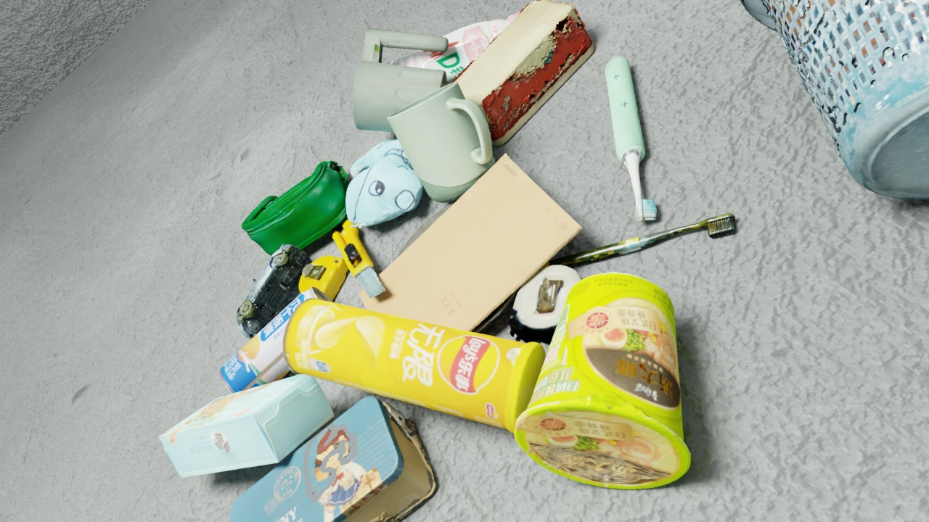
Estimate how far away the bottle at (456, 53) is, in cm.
85.5
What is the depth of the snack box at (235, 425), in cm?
63.1
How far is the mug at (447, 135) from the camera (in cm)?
69.4
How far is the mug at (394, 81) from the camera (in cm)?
81.2
